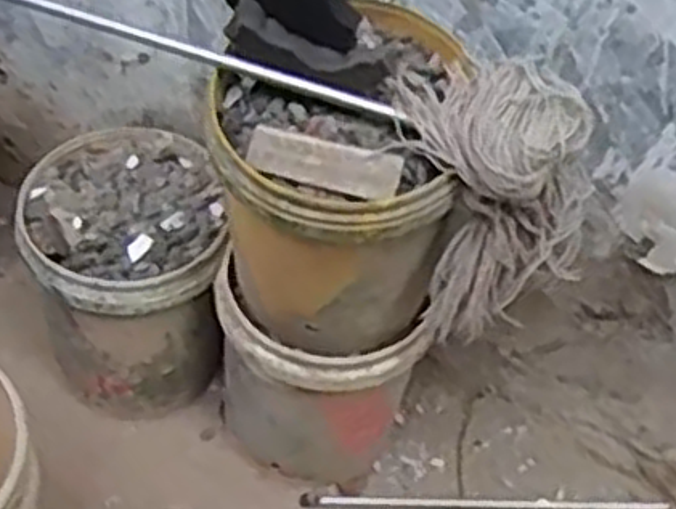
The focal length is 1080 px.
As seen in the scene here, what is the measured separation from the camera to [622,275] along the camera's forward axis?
5.154 ft

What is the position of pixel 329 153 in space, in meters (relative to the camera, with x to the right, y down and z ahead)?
(-0.009, -0.109, 1.168)

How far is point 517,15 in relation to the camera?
1.357 m

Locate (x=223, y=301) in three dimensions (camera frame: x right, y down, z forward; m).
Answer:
(-0.168, 0.069, 1.583)

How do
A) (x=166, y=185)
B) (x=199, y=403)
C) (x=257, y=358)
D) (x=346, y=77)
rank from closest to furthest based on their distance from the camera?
(x=346, y=77)
(x=257, y=358)
(x=166, y=185)
(x=199, y=403)

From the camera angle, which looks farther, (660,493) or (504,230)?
(660,493)

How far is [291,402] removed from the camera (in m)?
1.553

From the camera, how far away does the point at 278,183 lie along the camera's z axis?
1164 mm

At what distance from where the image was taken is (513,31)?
1370mm

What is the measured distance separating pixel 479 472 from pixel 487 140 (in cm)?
81.1

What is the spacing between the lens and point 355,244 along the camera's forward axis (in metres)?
1.226

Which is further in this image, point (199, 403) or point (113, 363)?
point (199, 403)

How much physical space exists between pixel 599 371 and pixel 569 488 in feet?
0.712

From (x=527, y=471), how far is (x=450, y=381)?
0.214m

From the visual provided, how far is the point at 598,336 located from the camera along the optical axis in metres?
1.666

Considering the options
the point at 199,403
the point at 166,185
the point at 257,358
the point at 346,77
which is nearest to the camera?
the point at 346,77

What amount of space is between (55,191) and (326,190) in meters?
0.621

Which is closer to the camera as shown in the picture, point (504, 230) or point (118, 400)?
point (504, 230)

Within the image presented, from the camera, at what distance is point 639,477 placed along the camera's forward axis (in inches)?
69.79

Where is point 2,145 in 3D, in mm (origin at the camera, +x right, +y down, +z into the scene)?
(-645, -210, 2062)

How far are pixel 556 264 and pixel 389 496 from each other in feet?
2.083

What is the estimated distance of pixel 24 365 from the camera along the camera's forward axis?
1.951 m

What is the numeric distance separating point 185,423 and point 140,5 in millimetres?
679
